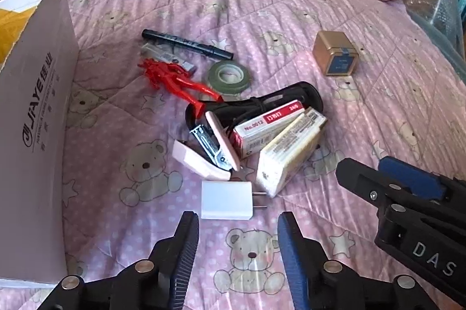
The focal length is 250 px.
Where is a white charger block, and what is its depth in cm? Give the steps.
Location: (226, 200)
Edge pixels: (201, 200), (252, 200)
Span in the image = 252 − 201 = 51 px
Actual span ≈ 4.2 cm
Distance from the camera = focal length × actual span ÷ span in the image = 250 × 4.2 ÷ 51 = 20.6 cm
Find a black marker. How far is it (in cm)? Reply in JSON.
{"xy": [208, 50], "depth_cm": 30.7}
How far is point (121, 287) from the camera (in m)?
0.07
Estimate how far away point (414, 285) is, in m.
0.06
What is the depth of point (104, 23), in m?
0.33
